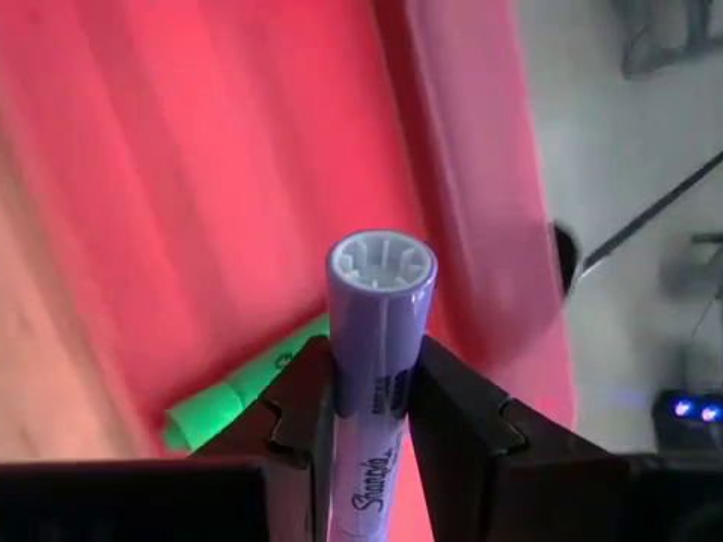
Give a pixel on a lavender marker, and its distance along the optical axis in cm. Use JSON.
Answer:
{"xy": [380, 325], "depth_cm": 8.0}

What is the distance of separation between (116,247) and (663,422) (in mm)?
2997

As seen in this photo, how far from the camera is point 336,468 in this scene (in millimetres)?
105

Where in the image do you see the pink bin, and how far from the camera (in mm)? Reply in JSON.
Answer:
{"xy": [213, 179], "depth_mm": 180}

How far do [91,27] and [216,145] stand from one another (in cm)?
5.4

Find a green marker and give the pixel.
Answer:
(237, 405)

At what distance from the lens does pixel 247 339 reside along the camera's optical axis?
19.1 centimetres

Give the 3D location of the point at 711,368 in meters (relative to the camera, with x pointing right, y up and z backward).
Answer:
(1.854, -0.517, -2.715)

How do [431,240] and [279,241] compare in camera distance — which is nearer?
[279,241]

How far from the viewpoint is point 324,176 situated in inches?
8.46

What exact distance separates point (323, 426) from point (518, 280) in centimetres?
19.1

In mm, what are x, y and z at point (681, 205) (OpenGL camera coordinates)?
(1714, 353, -2738)

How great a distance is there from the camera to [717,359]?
271.0 cm

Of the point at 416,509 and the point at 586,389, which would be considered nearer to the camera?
the point at 416,509

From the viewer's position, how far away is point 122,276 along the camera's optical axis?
15.9cm

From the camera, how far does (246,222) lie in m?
0.190

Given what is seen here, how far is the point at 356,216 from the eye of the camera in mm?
227

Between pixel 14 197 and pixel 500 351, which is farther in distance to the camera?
pixel 500 351

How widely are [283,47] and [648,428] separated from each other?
286.8cm

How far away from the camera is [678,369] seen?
8.944 feet
